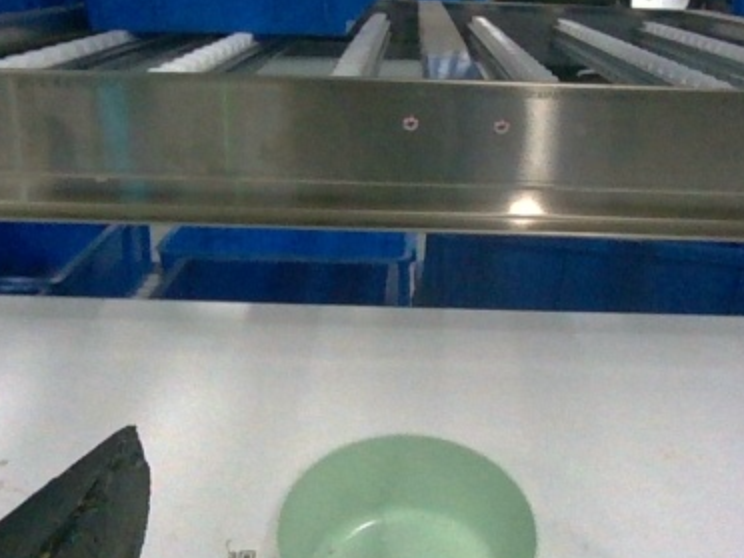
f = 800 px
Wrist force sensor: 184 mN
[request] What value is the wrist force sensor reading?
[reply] 184 mN
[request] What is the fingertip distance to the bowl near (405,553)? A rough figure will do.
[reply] ~13 inches
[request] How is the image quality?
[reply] The picture is a bit soft and grainy, with a bright glare spot reflecting off a shiny surface.
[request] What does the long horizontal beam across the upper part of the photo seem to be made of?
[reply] Shiny metal
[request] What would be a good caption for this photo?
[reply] A green bowl sits on a white work surface in front of a metal rack with roller tracks.
